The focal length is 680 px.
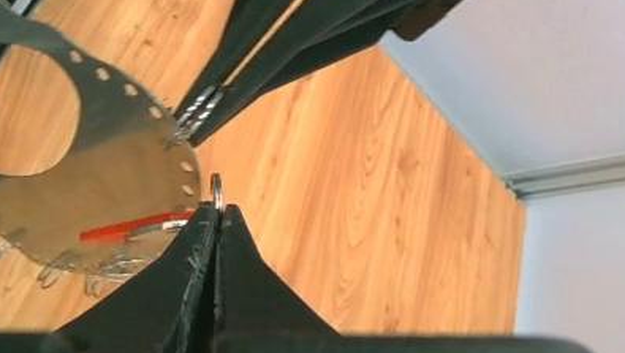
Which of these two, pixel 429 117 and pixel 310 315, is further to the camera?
pixel 429 117

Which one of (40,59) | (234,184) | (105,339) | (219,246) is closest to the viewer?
(105,339)

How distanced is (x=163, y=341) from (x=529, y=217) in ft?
3.26

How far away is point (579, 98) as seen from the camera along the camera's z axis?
2.868ft

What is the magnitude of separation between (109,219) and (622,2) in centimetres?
70.2

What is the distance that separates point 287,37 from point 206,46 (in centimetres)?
43.0

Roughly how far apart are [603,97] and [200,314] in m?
0.86

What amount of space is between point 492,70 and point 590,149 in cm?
19.5

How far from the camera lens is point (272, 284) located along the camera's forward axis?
0.10m

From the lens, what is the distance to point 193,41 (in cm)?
57.2

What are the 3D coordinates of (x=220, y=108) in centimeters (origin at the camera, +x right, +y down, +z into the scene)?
(-2.4, -1.8, 17.7)

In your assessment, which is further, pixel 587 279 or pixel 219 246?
pixel 587 279

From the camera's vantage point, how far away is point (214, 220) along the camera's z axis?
131 mm

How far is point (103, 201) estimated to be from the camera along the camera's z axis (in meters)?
0.18

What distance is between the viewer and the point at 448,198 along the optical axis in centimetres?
84.6

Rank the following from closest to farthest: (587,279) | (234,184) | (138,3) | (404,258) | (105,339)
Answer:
(105,339), (138,3), (234,184), (404,258), (587,279)

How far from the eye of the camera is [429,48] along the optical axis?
853 millimetres

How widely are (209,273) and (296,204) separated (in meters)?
0.53

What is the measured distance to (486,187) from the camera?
3.036ft

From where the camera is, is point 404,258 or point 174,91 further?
point 404,258

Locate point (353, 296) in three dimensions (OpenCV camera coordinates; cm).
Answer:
(3.8, 11.6, 67.8)

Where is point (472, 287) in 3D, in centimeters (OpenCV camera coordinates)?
(18.9, 13.1, 85.1)

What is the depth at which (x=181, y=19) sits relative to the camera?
0.56 metres
